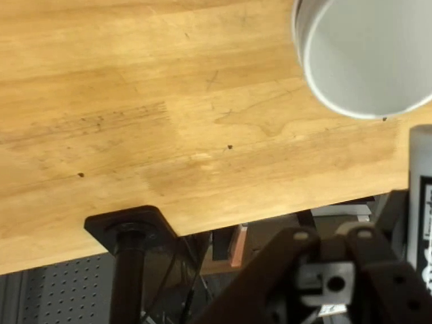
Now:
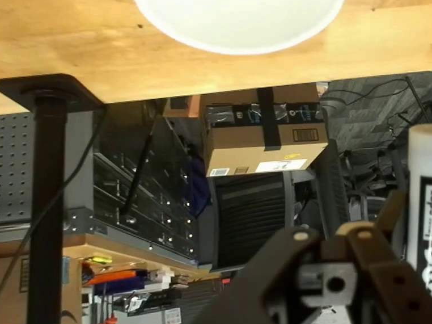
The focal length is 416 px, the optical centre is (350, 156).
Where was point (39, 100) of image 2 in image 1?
[121, 235]
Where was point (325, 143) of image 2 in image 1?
hidden
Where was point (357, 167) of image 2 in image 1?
hidden
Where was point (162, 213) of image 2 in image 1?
out of view
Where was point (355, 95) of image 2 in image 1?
hidden
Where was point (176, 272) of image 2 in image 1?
out of view
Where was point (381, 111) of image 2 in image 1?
hidden
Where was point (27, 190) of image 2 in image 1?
out of view
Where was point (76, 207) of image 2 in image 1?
out of view
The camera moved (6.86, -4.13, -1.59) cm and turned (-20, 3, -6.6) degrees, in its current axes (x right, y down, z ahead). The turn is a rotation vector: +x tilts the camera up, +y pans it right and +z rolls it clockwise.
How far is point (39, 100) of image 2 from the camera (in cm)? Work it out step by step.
Match in image 1: (121, 235)
Lens distortion: small
Corrected for the turn = (121, 235) rotated by (20, -3, 6.6) degrees = (91, 59)
Disparity in x = 91 − 39 = 52 px
Pixels from centre = 91 − 350 = -259 px
Depth = (focal length × move right − pixels from centre × move ahead) ÷ disparity = (416 × 6.86 − (-259) × (-1.59)) ÷ 52 = (2853.76 − 411.81) ÷ 52 = 2441.95 ÷ 52 = 47.0 cm
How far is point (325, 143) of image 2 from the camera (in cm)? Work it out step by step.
Match in image 1: hidden, so can't triangulate
Estimated depth ≈ 125.8 cm
